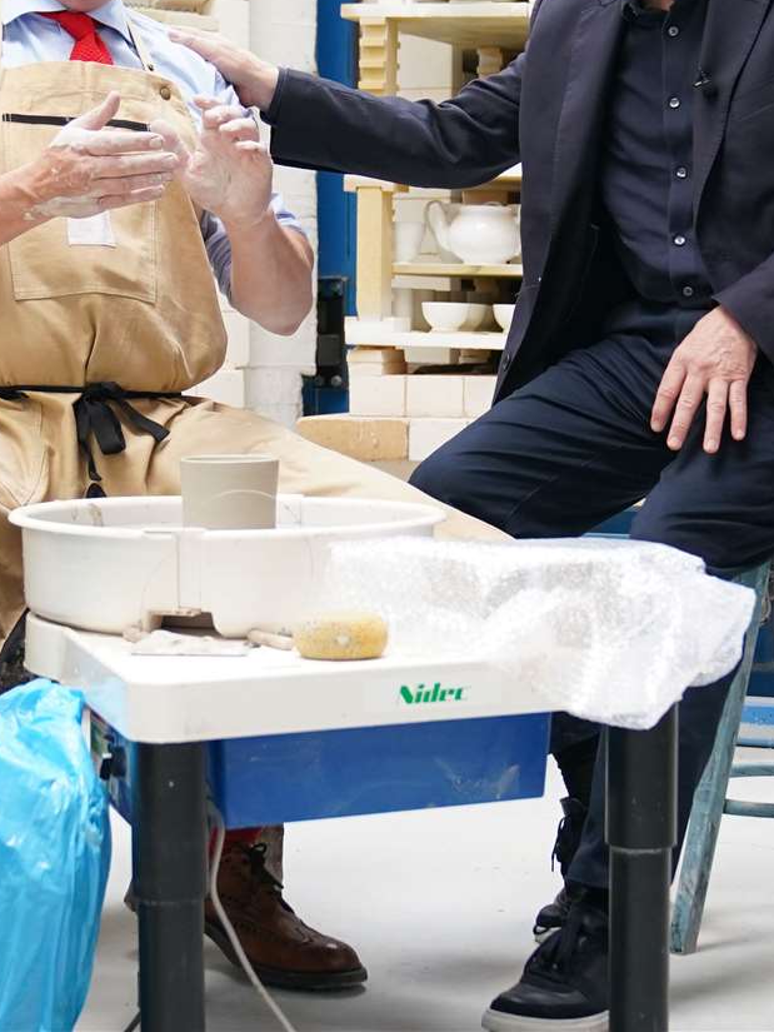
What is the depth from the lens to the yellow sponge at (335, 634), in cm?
203.1
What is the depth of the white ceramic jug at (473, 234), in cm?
519.1
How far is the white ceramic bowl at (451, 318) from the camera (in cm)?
527.3
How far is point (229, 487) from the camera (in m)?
2.38
